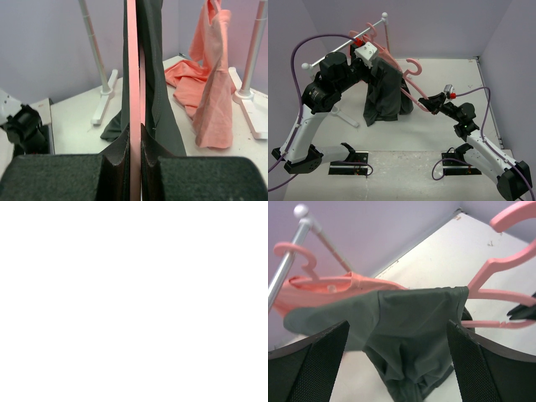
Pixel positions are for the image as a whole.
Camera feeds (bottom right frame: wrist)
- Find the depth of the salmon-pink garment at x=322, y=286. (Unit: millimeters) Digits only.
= 429
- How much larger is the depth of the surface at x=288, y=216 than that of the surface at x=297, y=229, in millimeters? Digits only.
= 103
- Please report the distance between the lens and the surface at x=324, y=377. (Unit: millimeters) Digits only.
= 104
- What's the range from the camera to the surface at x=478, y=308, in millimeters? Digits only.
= 605
